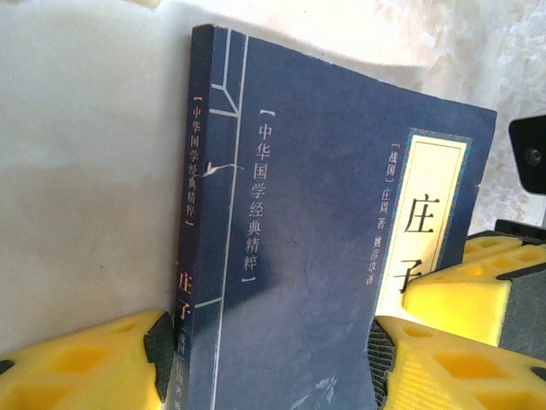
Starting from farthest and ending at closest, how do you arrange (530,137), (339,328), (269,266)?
(530,137) → (339,328) → (269,266)

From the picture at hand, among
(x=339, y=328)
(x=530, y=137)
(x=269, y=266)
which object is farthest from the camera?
(x=530, y=137)

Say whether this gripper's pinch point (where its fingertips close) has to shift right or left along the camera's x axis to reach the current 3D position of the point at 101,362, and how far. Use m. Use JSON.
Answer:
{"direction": "left", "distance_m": 0.033}

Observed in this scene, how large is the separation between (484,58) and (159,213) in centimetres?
22.7

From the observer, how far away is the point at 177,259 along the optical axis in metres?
0.090

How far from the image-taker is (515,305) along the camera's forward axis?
13.0 cm

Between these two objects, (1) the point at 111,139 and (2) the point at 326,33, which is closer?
(1) the point at 111,139

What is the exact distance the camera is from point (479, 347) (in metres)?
0.071

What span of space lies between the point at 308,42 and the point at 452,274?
0.115 meters

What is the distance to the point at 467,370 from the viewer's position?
2.81 inches

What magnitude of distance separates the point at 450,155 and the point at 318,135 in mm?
73

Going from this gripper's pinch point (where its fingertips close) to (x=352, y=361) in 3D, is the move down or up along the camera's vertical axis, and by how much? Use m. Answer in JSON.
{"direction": "down", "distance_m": 0.029}

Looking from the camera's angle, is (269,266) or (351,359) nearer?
(269,266)

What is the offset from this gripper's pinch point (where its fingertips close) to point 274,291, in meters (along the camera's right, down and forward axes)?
(0.001, -0.009, 0.008)

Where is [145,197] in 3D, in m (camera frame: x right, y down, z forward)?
(-0.030, -0.003, 0.083)

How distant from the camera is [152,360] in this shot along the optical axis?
0.081 m

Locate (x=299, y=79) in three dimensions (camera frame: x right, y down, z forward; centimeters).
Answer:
(0.9, -3.4, 8.8)

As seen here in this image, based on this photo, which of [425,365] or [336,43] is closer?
[425,365]

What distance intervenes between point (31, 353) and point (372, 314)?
0.117 m

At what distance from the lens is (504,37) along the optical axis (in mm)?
225

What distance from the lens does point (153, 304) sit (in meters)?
0.091

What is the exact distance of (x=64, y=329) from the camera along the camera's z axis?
7.7 cm

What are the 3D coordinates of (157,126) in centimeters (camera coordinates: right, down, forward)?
(-2.7, -2.0, 8.2)

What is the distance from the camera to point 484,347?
0.234 feet

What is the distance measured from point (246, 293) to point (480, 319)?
99 millimetres

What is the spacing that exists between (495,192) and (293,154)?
274mm

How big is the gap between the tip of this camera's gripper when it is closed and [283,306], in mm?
13
